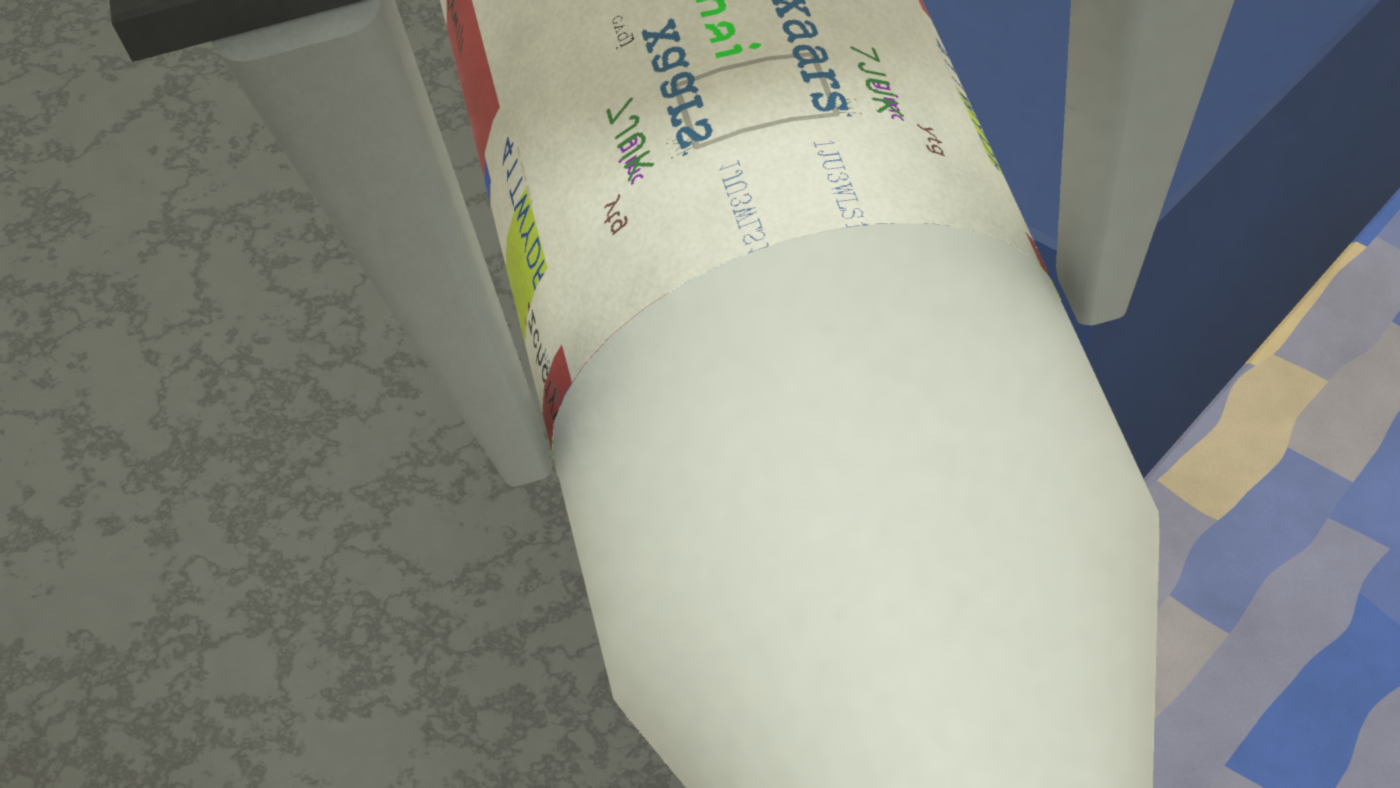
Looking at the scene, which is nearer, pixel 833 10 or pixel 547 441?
pixel 833 10

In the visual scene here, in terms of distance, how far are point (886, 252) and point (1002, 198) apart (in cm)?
3.0

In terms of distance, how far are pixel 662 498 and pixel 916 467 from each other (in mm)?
32

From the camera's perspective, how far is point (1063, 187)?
24.2 cm

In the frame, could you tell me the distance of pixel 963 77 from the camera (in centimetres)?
118.0

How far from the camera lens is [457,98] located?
220.8 centimetres

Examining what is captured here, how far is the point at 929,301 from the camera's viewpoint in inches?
8.86

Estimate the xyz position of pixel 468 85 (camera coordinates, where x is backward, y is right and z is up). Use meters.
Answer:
(-0.286, -0.037, 0.049)

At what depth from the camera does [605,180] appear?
0.25 m

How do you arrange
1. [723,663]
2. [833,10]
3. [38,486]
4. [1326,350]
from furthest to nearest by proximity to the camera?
[38,486] > [1326,350] > [833,10] > [723,663]

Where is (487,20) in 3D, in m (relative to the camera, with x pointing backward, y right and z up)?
(-0.278, -0.033, 0.057)

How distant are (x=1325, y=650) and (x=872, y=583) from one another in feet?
1.54

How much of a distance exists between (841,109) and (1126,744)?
0.296 ft

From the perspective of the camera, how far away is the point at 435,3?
2.34 metres

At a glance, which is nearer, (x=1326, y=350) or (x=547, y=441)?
(x=1326, y=350)

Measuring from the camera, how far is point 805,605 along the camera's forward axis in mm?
209

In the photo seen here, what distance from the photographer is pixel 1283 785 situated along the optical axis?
1.940 feet

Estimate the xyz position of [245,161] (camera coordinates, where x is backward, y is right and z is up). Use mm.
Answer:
(-2121, -532, 272)

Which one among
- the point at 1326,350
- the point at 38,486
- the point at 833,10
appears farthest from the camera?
the point at 38,486

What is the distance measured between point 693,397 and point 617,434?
0.53 inches

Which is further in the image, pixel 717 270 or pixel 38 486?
pixel 38 486

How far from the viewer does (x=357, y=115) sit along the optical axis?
0.18m

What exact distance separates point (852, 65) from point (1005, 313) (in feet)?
0.14
